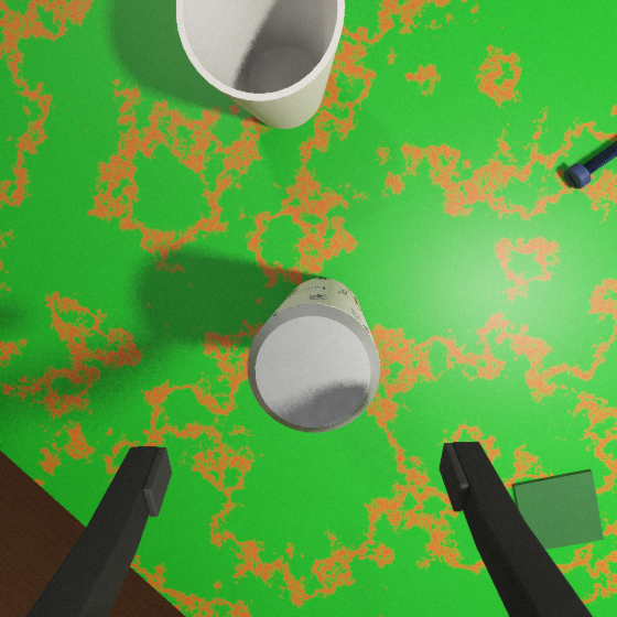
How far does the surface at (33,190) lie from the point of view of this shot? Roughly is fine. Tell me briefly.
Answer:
298 millimetres.
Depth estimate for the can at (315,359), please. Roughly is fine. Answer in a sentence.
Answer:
I'd say 165 millimetres.
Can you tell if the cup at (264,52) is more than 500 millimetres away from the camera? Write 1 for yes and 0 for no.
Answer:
0
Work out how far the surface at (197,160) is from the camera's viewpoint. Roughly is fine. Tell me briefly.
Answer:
Depth: 288 millimetres.
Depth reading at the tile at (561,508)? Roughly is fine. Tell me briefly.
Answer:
Approximately 306 millimetres.
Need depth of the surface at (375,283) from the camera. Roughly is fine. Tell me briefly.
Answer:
Roughly 293 millimetres.
